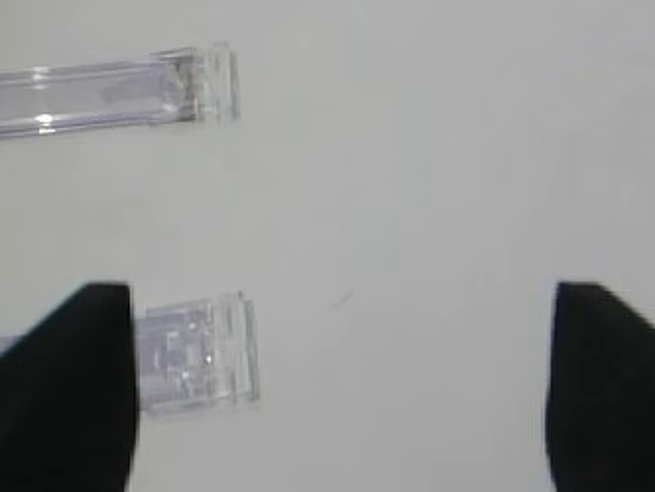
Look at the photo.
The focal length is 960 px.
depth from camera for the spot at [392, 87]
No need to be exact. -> 0.41 m.
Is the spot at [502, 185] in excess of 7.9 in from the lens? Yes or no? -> Yes.
